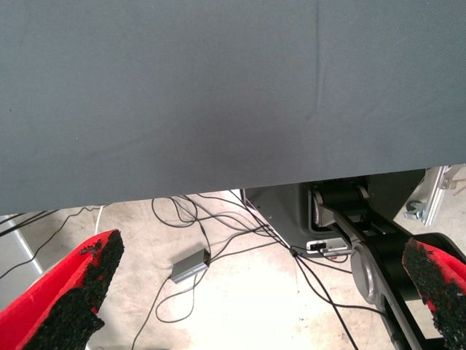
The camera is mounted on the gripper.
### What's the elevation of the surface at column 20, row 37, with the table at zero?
Its height is 0.0 centimetres.

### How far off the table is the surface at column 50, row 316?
Its height is 21.3 centimetres.

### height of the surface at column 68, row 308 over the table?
Its height is 20.8 centimetres.

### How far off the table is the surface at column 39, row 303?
It's 20.8 centimetres up.

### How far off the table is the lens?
The camera is at 25.2 centimetres.

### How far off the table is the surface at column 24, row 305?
Its height is 20.9 centimetres.

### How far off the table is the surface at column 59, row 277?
Its height is 20.1 centimetres.

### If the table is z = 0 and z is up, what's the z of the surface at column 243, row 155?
It's 0.0 centimetres up.

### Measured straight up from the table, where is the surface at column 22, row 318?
Its height is 21.2 centimetres.

